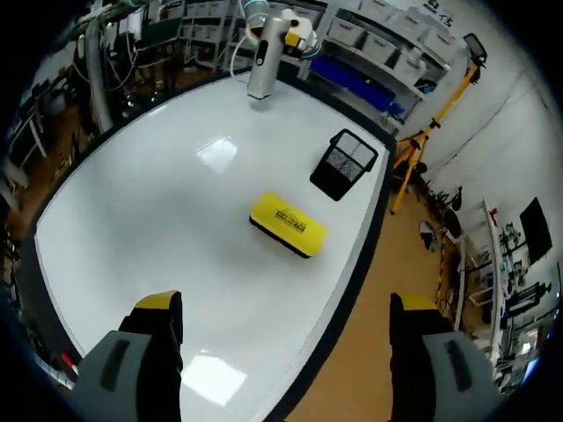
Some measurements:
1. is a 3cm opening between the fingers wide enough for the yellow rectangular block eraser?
no
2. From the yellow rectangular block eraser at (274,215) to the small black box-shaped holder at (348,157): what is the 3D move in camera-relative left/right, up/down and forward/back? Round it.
right 11cm / up 9cm / forward 0cm
